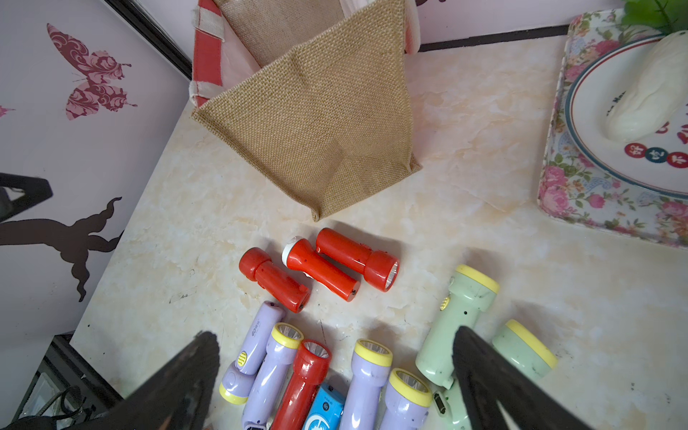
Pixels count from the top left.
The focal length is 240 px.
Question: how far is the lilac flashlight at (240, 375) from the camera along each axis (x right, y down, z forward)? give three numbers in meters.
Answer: (-0.132, 0.219, 0.334)

